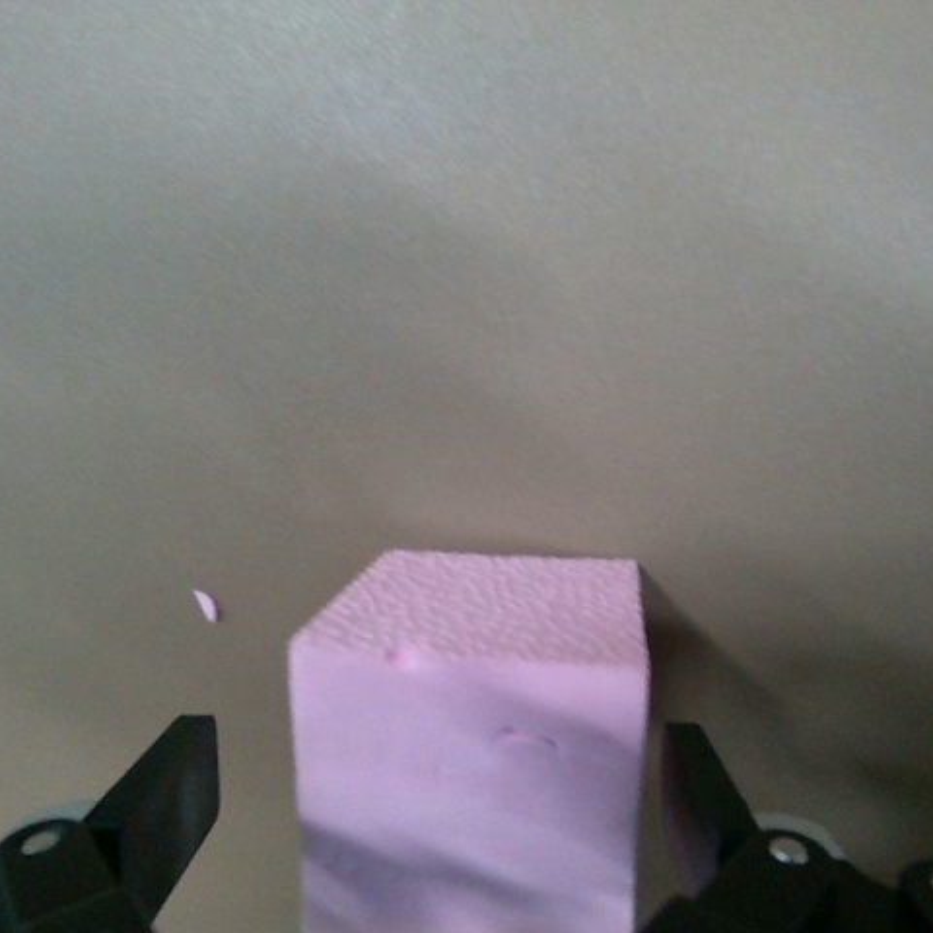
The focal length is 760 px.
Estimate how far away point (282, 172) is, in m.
0.167
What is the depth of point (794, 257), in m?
0.154
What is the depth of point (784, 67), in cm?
14.7
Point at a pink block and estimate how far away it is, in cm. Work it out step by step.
Location: (471, 689)
Edges: (294, 742), (642, 742)
Size in pixels = 642 - 294 = 348 px
Physical size ≈ 5.6 cm
Distance = focal length * physical size / size in pixels = 760 * 5.6 / 348 = 12.2 cm
